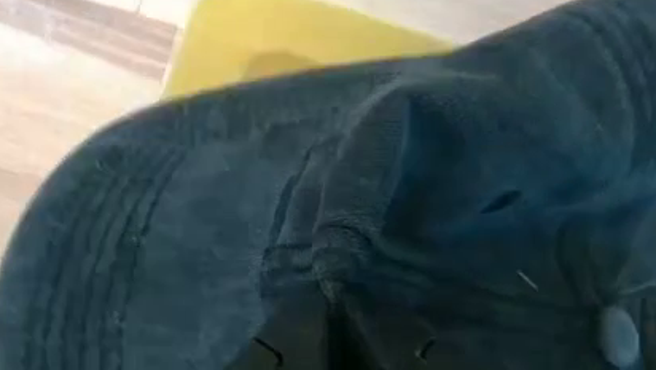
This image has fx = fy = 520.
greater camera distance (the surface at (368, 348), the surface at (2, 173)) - The surface at (2, 173)
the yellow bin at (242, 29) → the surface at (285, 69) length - 2.8 cm
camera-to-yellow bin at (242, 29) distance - 24.5 cm
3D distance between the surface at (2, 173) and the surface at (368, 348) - 25.0 cm
